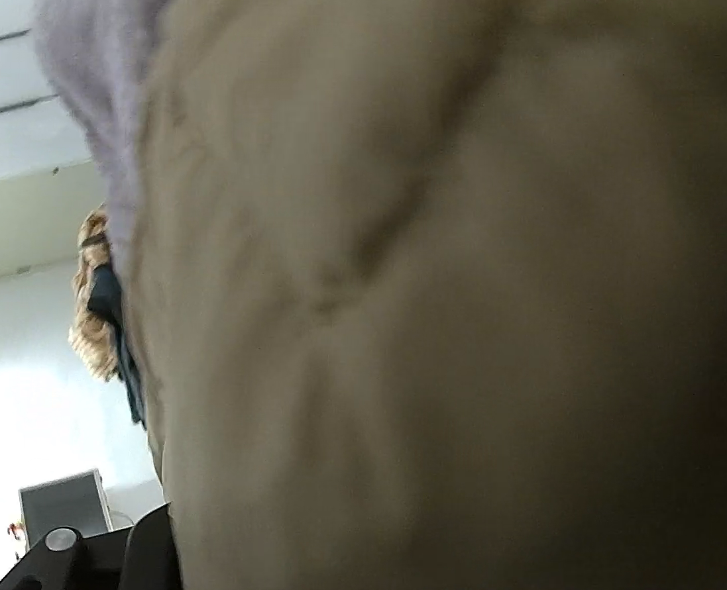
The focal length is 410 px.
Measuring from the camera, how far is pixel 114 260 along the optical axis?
79.4 centimetres

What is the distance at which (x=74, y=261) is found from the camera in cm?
245.1

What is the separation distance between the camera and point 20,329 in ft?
6.16

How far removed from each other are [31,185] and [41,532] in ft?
6.13

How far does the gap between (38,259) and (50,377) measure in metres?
1.01

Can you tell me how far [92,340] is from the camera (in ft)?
3.11

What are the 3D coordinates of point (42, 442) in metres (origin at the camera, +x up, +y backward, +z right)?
(-0.704, -1.446, -1.542)

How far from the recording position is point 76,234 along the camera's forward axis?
7.320 feet

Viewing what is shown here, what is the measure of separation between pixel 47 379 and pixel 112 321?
5.126 feet

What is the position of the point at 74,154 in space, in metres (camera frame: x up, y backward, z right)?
(0.764, -1.624, -1.429)

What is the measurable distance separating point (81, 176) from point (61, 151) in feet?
1.14

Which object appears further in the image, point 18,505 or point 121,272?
point 18,505

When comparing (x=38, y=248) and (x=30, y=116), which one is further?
(x=38, y=248)

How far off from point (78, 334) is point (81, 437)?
1010 millimetres

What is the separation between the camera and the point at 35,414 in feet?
5.04

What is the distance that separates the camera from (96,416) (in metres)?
1.68

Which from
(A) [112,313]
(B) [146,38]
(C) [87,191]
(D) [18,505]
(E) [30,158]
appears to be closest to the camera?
(B) [146,38]

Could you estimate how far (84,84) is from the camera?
1.575 ft

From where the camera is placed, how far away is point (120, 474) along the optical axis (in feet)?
4.99

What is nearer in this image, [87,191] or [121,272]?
[121,272]

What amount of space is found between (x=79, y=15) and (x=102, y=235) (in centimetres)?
59.7

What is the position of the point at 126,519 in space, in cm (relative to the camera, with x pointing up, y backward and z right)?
(-98.1, -137.5, -101.0)

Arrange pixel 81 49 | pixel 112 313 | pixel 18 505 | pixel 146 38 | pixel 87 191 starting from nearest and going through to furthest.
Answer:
pixel 146 38 < pixel 81 49 < pixel 112 313 < pixel 18 505 < pixel 87 191
